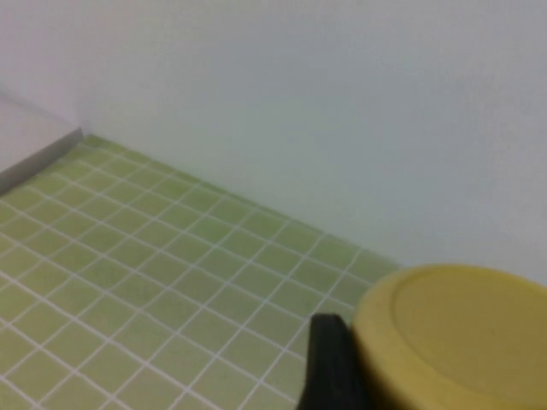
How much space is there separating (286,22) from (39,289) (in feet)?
1.259

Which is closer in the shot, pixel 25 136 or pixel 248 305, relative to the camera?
pixel 248 305

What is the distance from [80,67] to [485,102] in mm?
553

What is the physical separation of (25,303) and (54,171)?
268 millimetres

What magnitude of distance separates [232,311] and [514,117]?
1.041 ft

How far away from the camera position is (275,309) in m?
0.534

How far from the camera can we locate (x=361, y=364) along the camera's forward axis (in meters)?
0.099

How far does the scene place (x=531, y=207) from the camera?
1.494ft

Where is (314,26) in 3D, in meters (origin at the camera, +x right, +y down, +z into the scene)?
(0.044, -0.171, 0.480)

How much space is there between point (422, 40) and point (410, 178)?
0.452ft

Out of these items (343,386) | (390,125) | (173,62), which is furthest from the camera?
(173,62)

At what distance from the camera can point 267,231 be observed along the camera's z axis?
0.636 meters

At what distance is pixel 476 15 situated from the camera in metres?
0.396

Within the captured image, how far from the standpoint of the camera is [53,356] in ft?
1.622

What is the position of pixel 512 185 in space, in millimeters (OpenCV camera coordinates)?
(214, -23, 454)

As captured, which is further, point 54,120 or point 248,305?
point 54,120

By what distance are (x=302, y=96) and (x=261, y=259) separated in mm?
191

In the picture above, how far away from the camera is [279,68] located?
53.1 cm

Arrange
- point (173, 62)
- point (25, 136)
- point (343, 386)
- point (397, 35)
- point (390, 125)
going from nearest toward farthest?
point (343, 386)
point (397, 35)
point (390, 125)
point (173, 62)
point (25, 136)

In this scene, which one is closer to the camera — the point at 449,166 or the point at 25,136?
the point at 449,166

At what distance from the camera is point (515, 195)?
0.457m

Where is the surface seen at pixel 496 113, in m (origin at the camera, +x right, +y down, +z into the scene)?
(0.188, -0.081, 0.427)

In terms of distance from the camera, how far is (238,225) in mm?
647
